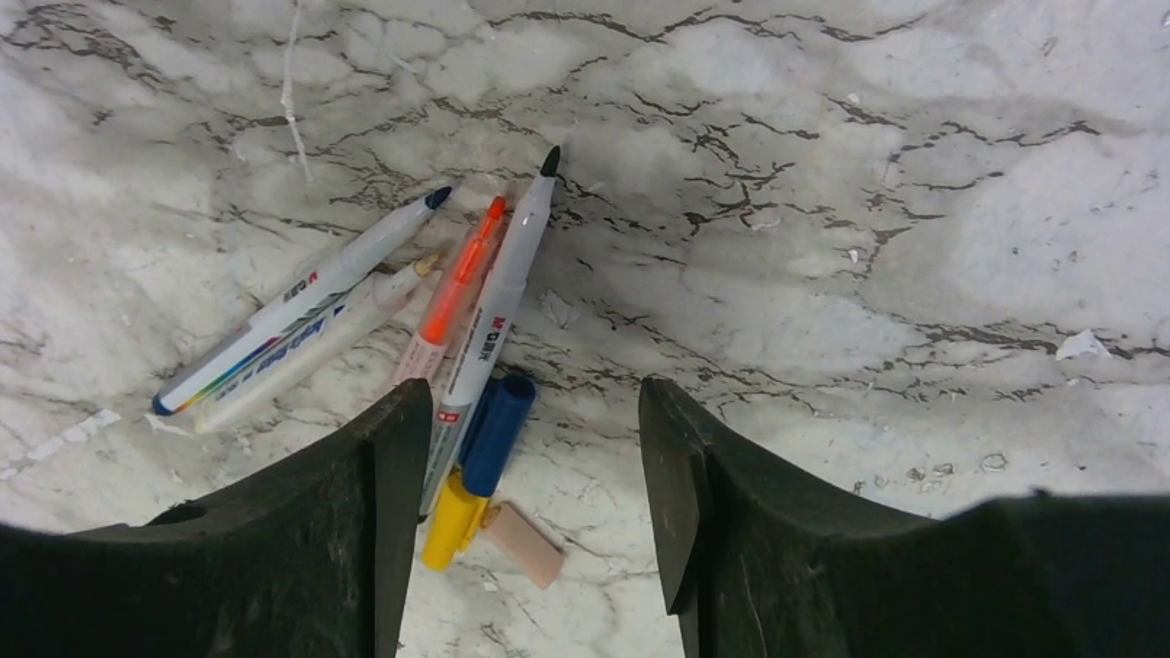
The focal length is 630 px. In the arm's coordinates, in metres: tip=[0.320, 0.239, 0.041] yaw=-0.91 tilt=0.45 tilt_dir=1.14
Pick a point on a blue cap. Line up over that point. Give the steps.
Blue cap: pixel (507, 400)
Spot straight below the gripper: (559, 339)
Offset right in the picture ~ -0.013 m
Offset up in the picture ~ -0.017 m
Picture right, in the arm's axes = (cos(yaw), sin(yaw)) = (cos(-0.91), sin(-0.91)) = (0.614, -0.790)
Picture up, in the arm's axes = (-sin(yaw), cos(yaw)) = (0.790, 0.614)
Move = offset right * picture right + offset up * picture up = -0.013 * (0.614, -0.790) + (-0.017) * (0.790, 0.614) = (-0.021, 0.000) m
New position = tip + move = (0.320, 0.239) + (-0.021, 0.000) = (0.299, 0.239) m
Length of the move = sqrt((-0.021)**2 + 0.000**2) = 0.021 m
Lined up before moving (within 0.02 m)? 0.021 >= 0.02, so no
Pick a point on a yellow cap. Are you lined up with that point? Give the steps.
Yellow cap: pixel (460, 506)
Spot straight below the gripper: (559, 339)
Offset right in the picture ~ -0.030 m
Offset up in the picture ~ -0.059 m
Picture right, in the arm's axes = (cos(yaw), sin(yaw)) = (cos(-0.91), sin(-0.91)) = (0.614, -0.790)
Picture up, in the arm's axes = (-sin(yaw), cos(yaw)) = (0.790, 0.614)
Move = offset right * picture right + offset up * picture up = -0.030 * (0.614, -0.790) + (-0.059) * (0.790, 0.614) = (-0.065, -0.013) m
New position = tip + move = (0.320, 0.239) + (-0.065, -0.013) = (0.255, 0.226) m
Length of the move = sqrt((-0.065)**2 + (-0.013)**2) = 0.066 m
Lined up (within 0.02 m)? 0.066 >= 0.02, so no
